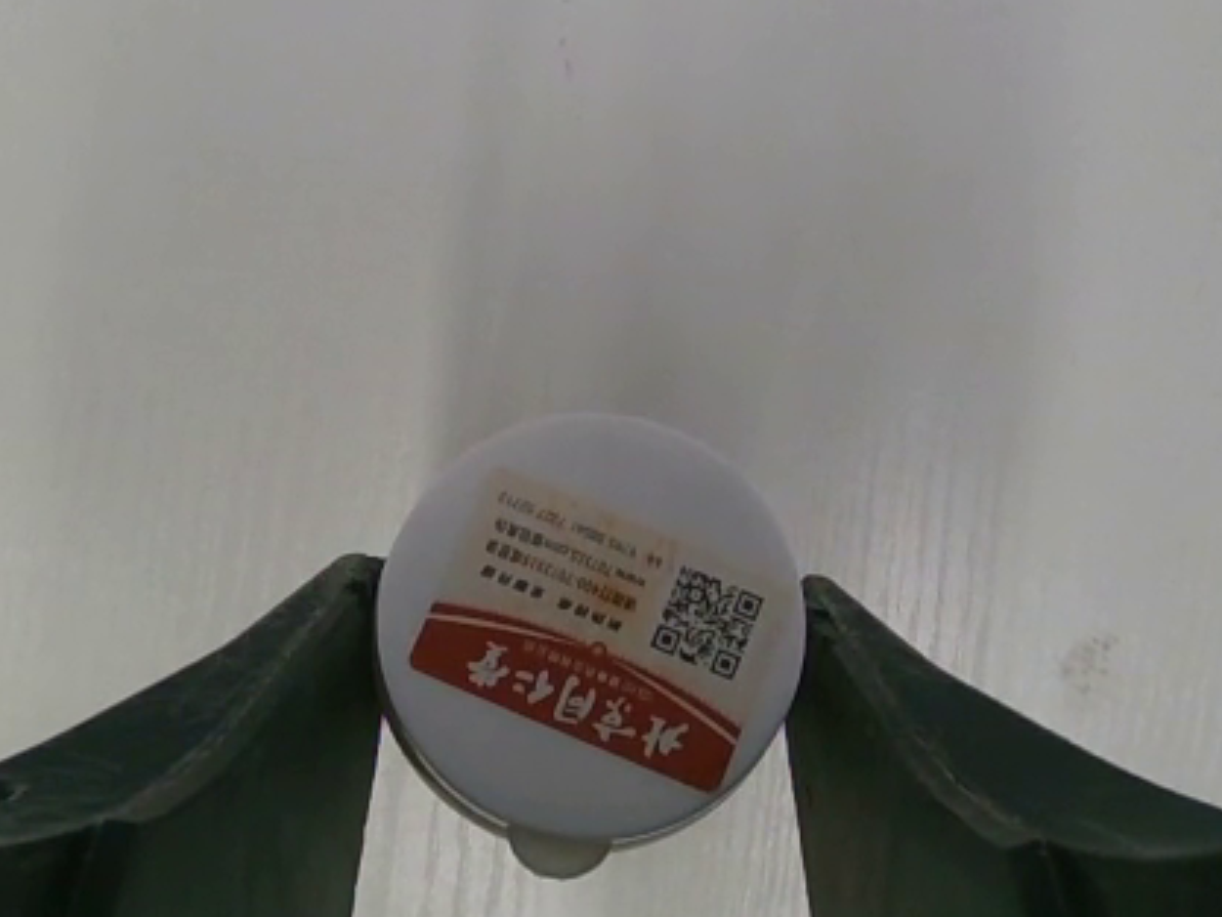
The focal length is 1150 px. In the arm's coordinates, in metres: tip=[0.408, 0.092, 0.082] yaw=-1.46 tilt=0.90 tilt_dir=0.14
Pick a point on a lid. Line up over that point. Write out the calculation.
Lid: pixel (590, 593)
Spot straight below the gripper: (583, 599)
Offset right in the image: about 0.002 m
Offset up in the image: about 0.003 m
Image right, in the arm's axes = (cos(yaw), sin(yaw)) = (cos(-1.46), sin(-1.46)) = (0.111, -0.994)
Image up, in the arm's axes = (-sin(yaw), cos(yaw)) = (0.994, 0.111)
Move = offset right * image right + offset up * image up = 0.002 * (0.111, -0.994) + 0.003 * (0.994, 0.111) = (0.003, -0.002) m
Goal = tip + move = (0.408, 0.092) + (0.003, -0.002) = (0.411, 0.090) m
Length of the move = sqrt(0.003^2 + (-0.002)^2) = 0.004 m
Lined up before the move (within 0.02 m)? 0.004 < 0.02, so yes
